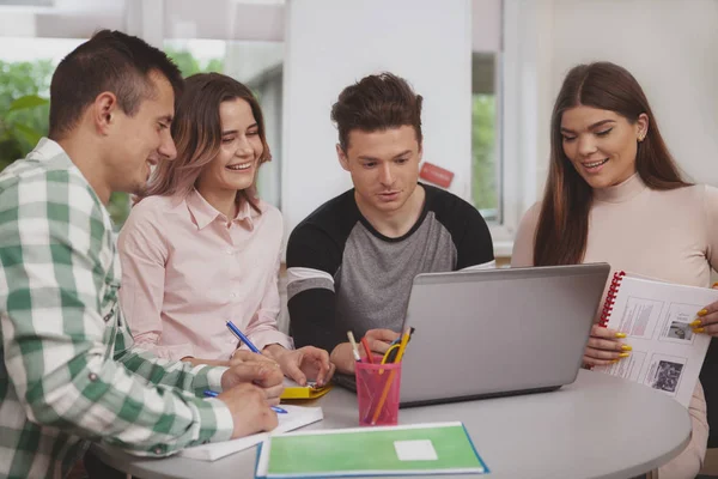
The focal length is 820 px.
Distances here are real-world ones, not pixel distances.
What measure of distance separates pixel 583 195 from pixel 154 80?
1.32m

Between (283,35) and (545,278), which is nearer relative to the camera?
(545,278)

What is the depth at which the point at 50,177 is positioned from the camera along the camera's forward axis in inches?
45.5

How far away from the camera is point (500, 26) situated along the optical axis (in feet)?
11.7

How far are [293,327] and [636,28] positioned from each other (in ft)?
7.42

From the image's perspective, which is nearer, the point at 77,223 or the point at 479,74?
the point at 77,223

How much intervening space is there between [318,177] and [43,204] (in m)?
2.14

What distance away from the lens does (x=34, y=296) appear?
1.08 m

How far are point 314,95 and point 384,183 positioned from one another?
1.41 meters

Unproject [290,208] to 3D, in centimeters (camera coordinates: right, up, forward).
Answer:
(-27, 12, 323)

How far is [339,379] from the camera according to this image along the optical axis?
1559 mm

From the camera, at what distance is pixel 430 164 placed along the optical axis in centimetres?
335

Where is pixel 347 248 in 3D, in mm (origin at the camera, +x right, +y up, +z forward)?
(-28, -22, 2025)

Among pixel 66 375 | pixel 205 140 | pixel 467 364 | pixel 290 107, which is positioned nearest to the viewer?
pixel 66 375

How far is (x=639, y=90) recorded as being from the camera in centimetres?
217

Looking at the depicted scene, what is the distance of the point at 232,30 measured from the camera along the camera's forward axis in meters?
3.27

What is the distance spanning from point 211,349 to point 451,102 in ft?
5.82

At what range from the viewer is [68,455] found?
1289mm

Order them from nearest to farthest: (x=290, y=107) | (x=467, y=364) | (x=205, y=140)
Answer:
(x=467, y=364) → (x=205, y=140) → (x=290, y=107)

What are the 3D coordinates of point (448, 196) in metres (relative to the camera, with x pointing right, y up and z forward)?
(0.23, 0.11, 2.11)

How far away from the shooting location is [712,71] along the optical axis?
3.36m

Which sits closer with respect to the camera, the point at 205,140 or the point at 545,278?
the point at 545,278

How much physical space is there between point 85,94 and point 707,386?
1.56 metres
